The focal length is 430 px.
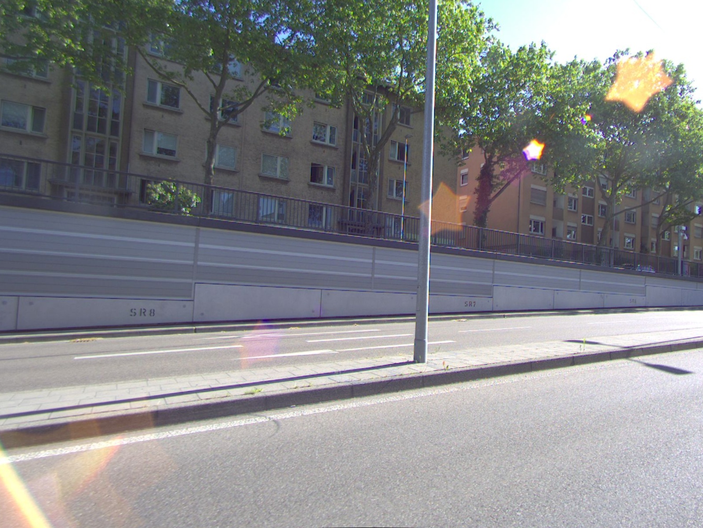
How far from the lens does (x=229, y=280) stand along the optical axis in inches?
525

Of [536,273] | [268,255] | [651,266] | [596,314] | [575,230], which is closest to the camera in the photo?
[268,255]

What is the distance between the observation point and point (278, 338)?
10329 millimetres

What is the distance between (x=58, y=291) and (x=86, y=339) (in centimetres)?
194

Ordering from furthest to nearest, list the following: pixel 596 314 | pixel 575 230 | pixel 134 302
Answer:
1. pixel 575 230
2. pixel 596 314
3. pixel 134 302

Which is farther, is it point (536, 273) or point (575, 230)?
point (575, 230)

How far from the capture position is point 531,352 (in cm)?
676

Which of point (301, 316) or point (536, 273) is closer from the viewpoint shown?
point (301, 316)

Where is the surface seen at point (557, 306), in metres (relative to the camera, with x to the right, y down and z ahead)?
(9.96, 1.96, 20.44)

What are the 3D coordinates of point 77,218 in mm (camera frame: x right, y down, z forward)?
(-7058, -1115, 11537)

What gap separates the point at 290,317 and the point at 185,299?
3.17 metres

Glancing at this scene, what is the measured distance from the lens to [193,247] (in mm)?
12862

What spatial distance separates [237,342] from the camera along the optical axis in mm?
9526

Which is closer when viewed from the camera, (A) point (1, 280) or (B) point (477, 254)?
(A) point (1, 280)

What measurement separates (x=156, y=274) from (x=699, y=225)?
215 ft

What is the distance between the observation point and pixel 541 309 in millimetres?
18897

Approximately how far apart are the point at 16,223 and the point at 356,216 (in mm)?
21815

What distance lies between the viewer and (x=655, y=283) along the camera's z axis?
80.6 ft

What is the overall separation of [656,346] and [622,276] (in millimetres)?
17708

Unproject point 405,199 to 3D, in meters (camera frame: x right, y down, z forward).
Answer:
(4.14, -4.71, 33.02)

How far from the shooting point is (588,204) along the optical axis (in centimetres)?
4366

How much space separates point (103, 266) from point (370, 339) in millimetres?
7479

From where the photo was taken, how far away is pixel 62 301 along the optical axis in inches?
446
